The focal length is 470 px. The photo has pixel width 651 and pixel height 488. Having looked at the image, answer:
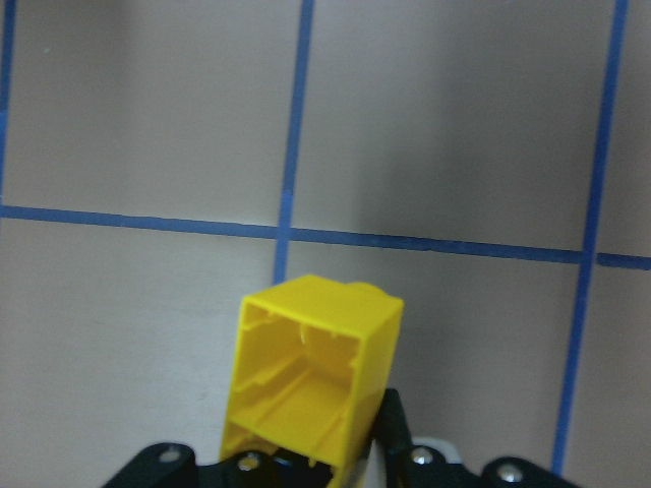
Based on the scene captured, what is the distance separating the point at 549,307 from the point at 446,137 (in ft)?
0.519

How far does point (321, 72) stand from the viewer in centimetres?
37.4

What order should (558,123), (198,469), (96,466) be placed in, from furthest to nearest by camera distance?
(96,466) > (558,123) > (198,469)

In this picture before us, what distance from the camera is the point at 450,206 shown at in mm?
375

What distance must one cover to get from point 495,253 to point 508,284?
26 mm

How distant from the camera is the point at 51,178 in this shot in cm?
38.5

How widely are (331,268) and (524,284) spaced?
15.4 centimetres

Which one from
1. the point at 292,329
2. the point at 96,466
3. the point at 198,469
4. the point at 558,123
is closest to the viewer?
the point at 198,469

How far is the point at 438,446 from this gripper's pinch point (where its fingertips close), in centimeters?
25.4

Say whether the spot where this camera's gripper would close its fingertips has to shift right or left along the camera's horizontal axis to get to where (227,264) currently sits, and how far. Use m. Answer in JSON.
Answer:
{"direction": "left", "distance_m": 0.094}

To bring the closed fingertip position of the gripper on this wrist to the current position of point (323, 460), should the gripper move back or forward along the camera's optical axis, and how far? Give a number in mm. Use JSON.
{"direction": "back", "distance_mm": 49}

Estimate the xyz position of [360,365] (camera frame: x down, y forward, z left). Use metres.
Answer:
(0.033, 0.130, -0.009)

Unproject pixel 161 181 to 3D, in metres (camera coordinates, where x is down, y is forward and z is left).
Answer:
(-0.052, 0.382, 0.135)

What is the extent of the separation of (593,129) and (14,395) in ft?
1.703

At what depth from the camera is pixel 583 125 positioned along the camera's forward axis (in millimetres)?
367

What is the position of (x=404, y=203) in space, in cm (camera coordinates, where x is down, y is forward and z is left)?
(-3.4, 37.6, -6.1)

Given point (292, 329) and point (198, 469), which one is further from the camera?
point (292, 329)

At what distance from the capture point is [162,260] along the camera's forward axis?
38.6cm

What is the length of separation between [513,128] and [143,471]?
1.156 ft

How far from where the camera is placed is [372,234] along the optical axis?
0.378 m

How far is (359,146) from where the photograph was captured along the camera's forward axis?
1.230 ft

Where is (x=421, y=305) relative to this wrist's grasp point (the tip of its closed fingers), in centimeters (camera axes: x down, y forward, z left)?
(-1.0, 21.9, -6.3)

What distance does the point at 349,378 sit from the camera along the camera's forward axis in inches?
6.60

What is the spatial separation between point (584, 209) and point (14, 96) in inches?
18.39

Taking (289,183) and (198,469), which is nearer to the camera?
(198,469)

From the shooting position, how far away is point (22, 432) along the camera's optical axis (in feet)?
1.301

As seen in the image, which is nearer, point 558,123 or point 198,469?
point 198,469
